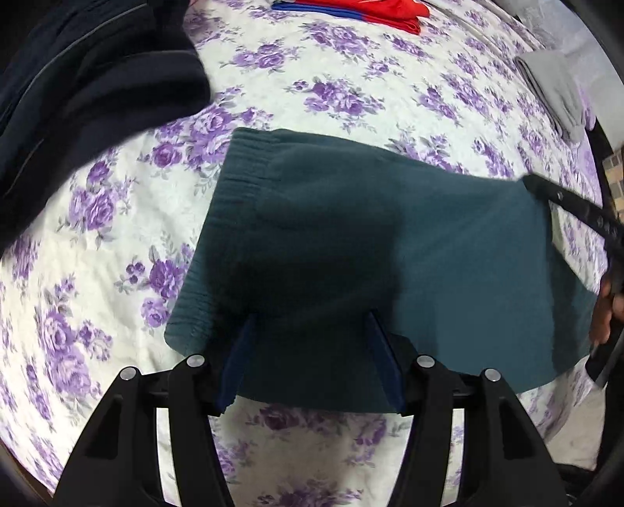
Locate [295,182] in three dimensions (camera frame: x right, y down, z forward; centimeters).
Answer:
(-0.7, -3.7, 11.7)

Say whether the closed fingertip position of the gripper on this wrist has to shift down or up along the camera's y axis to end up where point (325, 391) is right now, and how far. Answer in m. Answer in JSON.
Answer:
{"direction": "down", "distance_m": 0.036}

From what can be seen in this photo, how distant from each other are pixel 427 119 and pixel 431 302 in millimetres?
147

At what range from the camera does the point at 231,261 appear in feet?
0.364

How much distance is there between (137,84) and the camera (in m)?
0.081

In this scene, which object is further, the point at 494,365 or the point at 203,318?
the point at 494,365

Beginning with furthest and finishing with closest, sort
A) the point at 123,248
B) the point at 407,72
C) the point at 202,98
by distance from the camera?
the point at 407,72, the point at 202,98, the point at 123,248

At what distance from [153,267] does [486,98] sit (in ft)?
1.248

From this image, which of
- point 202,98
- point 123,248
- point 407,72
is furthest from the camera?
point 407,72

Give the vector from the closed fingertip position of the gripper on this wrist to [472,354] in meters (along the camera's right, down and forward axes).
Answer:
(0.115, 0.035, 0.001)

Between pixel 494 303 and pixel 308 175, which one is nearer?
pixel 308 175

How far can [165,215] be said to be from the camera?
111mm

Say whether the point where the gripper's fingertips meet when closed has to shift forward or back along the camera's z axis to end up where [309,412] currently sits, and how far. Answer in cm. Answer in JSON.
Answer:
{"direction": "back", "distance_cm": 2.0}

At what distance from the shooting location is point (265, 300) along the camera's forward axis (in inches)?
4.44

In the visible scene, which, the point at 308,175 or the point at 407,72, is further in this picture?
the point at 407,72

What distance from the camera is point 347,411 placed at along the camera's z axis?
0.110m

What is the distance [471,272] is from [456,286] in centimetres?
1.8

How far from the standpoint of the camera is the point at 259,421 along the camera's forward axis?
0.105m

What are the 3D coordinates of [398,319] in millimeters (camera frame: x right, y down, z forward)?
(49, 35, 124)

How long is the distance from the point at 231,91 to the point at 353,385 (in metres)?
0.199

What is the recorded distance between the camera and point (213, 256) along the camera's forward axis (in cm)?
10.9

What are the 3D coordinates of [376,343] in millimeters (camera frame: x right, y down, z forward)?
(30, 39, 100)

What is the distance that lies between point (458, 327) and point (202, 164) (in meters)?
0.189

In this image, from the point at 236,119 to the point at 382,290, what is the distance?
0.444 feet

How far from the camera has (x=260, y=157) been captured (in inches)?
4.56

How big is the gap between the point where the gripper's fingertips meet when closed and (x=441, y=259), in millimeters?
89

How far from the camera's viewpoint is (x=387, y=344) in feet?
0.296
